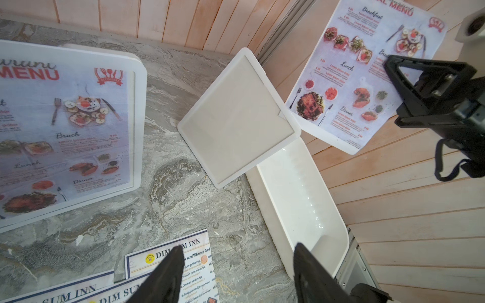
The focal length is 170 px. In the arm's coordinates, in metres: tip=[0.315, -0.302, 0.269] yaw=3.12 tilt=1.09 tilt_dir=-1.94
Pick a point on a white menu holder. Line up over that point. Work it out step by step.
White menu holder: at (233, 129)
Spot straight below the gripper: (154, 256)
Offset right in the picture ≈ 0.071 m
Offset up in the picture ≈ 0.193 m
Picture right, in the arm's axes = (cos(yaw), sin(yaw)) = (cos(3.12), sin(3.12)) = (-1.000, 0.022)
Picture up, in the arm's axes = (-sin(yaw), cos(yaw)) = (-0.022, -1.000)
Move = offset right · picture right + offset up · picture up = 0.071 · (-1.000, 0.022) + 0.193 · (-0.022, -1.000) = (-0.075, -0.191) m
Target = tip + move = (0.315, -0.302) + (-0.075, -0.191) = (0.240, -0.493) m
Distance to move = √((-0.075)² + (-0.191)²) = 0.205 m
Lined up before moving (within 0.02 m)? 0.205 ≥ 0.02, so no
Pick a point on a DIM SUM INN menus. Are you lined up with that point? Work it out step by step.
DIM SUM INN menus: at (344, 98)
Spot straight below the gripper: (154, 256)
Offset right in the picture ≈ 0.164 m
Offset up in the picture ≈ 0.185 m
Picture right, in the arm's axes = (cos(yaw), sin(yaw)) = (cos(3.12), sin(3.12)) = (-1.000, 0.022)
Picture up, in the arm's axes = (-sin(yaw), cos(yaw)) = (-0.022, -1.000)
Move = offset right · picture right + offset up · picture up = 0.164 · (-1.000, 0.022) + 0.185 · (-0.022, -1.000) = (-0.168, -0.181) m
Target = tip + move = (0.315, -0.302) + (-0.168, -0.181) = (0.147, -0.483) m
Distance to move = √((-0.168)² + (-0.181)²) = 0.247 m
Lined up (within 0.02 m)? 0.247 ≥ 0.02, so no
